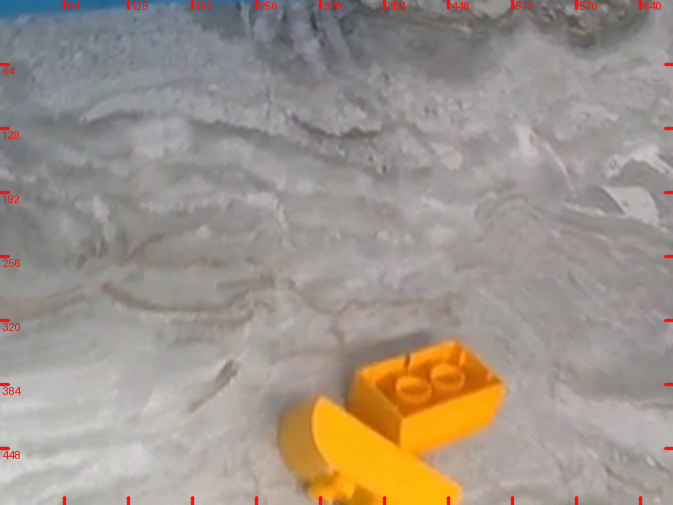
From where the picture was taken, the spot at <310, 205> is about 368 millimeters away.
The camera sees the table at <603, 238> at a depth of 432 millimeters.
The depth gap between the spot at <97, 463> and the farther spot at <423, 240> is 83 millimeters.
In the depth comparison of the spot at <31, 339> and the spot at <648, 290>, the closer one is the spot at <31, 339>.
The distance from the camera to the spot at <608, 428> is 397 millimeters.
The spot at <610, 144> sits 454 millimeters from the camera.
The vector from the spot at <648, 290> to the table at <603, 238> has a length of 34 millimeters.
